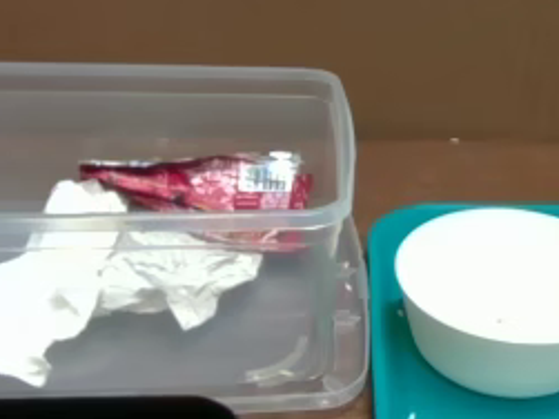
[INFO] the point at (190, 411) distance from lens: 288 mm
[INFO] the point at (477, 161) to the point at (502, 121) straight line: 58 mm
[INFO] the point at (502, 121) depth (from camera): 607 mm
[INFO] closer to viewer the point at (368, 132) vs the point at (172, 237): The point at (172, 237)
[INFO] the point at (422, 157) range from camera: 585 mm
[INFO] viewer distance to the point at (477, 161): 575 mm
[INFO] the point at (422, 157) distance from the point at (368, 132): 59 mm
